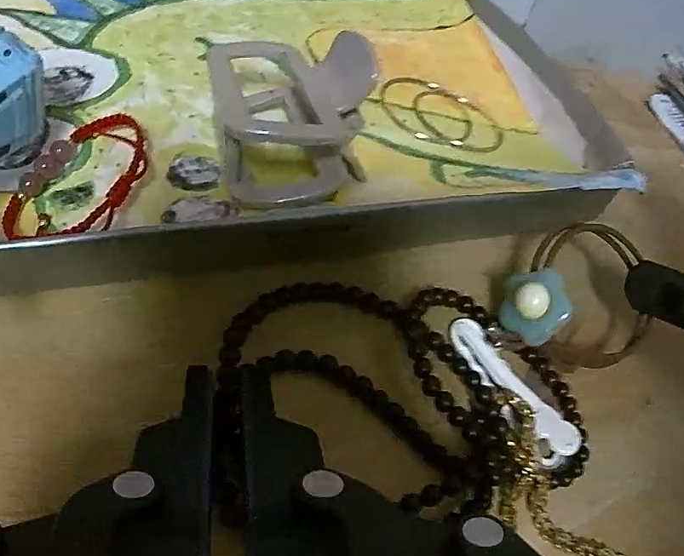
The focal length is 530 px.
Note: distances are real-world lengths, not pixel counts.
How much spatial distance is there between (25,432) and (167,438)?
5.1 cm

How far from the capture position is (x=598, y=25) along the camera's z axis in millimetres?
888

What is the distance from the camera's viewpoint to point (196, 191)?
0.537ft

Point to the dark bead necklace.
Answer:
(322,292)

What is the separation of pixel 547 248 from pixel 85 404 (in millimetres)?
186

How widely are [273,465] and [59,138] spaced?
0.139 metres

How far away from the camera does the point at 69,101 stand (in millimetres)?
170

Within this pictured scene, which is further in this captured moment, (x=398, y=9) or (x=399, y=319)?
(x=398, y=9)

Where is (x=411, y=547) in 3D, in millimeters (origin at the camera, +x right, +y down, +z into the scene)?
(12, 40, 72)

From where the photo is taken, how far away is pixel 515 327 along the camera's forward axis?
0.172 metres

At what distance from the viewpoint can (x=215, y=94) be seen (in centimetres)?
14.7

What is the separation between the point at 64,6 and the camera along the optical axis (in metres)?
0.206

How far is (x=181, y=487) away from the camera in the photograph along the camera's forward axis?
0.078 m

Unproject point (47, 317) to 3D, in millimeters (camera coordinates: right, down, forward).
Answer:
(-80, 12, 128)

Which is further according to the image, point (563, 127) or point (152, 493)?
point (563, 127)

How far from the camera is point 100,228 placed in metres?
0.143

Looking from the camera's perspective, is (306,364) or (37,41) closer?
(306,364)

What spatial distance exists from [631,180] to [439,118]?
3.65 inches
